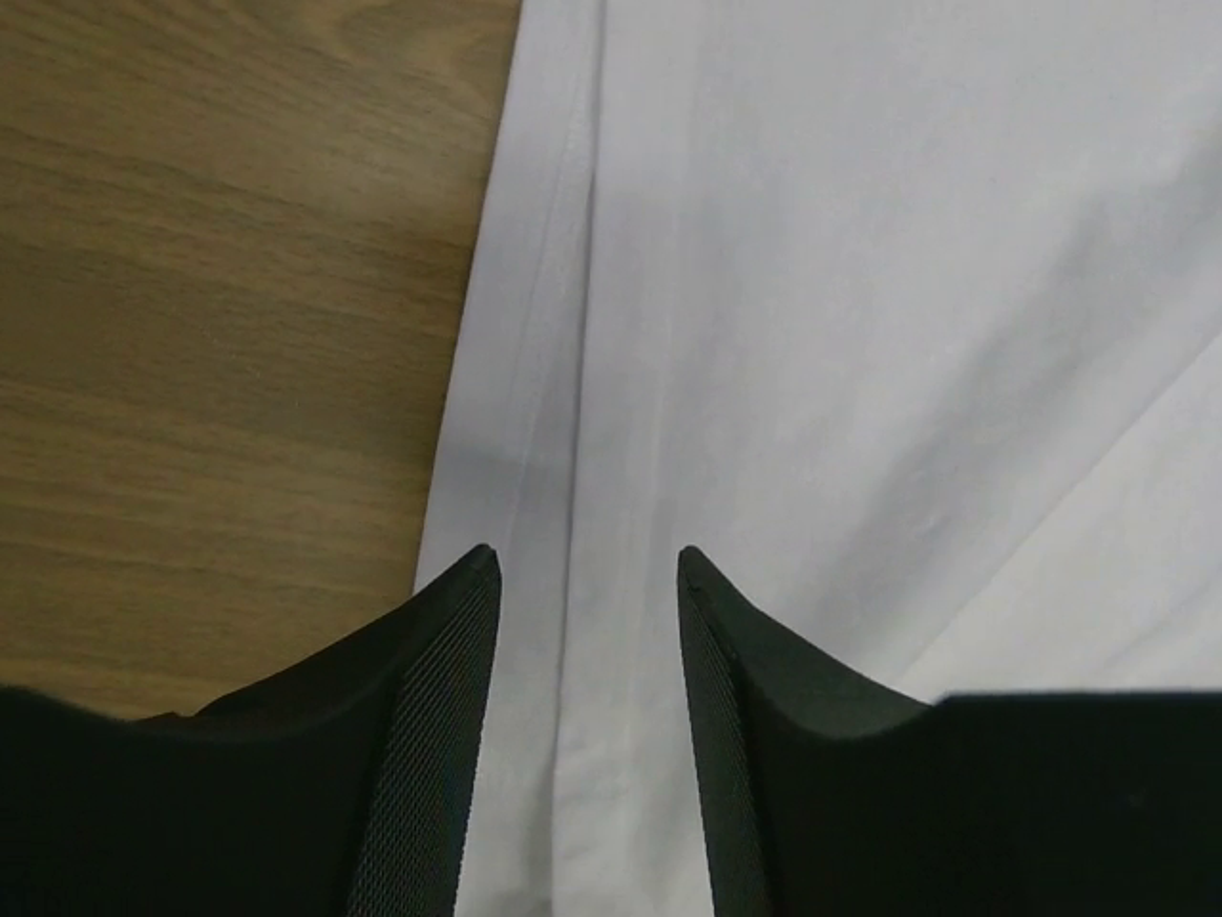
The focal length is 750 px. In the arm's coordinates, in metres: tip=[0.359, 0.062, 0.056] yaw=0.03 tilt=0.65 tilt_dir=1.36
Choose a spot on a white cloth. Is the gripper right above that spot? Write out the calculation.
White cloth: pixel (902, 362)
Going straight down, the gripper lands at: (562, 504)
Gap right in the image ≈ 0.087 m
Gap up in the image ≈ 0.034 m
Image right, in the arm's axes = (cos(yaw), sin(yaw)) = (cos(0.03), sin(0.03)) = (1.000, 0.030)
Image up, in the arm's axes = (-sin(yaw), cos(yaw)) = (-0.030, 1.000)
Move = gap right * image right + gap up * image up = 0.087 * (1.000, 0.030) + 0.034 * (-0.030, 1.000) = (0.086, 0.037) m
New position = tip + move = (0.359, 0.062) + (0.086, 0.037) = (0.445, 0.099) m
Length of the move = sqrt(0.086^2 + 0.037^2) = 0.094 m
Lined up (within 0.02 m)? 0.094 >= 0.02, so no
